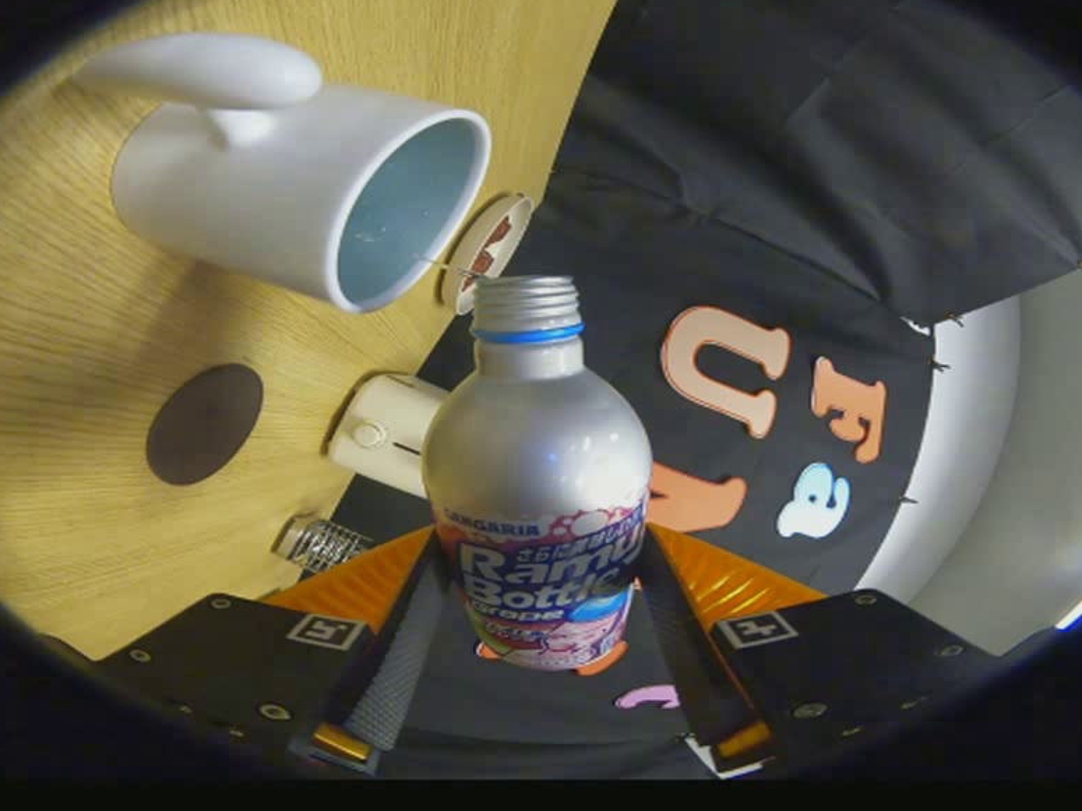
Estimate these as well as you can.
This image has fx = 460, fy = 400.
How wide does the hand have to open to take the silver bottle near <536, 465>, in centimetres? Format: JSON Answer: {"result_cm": 6}
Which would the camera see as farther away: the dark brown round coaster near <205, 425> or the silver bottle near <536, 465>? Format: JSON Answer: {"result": "dark brown round coaster"}
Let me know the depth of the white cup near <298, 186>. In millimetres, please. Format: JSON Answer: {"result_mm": 79}
